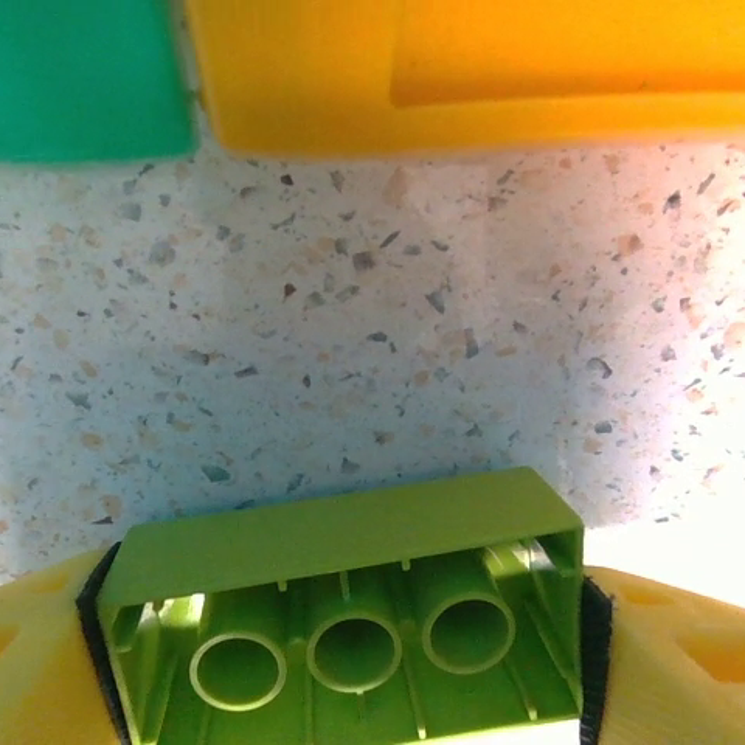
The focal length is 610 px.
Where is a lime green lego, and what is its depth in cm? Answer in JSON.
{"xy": [401, 613], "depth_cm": 9.0}
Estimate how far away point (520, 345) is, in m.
0.095
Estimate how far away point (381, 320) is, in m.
0.092
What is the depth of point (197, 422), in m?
0.094
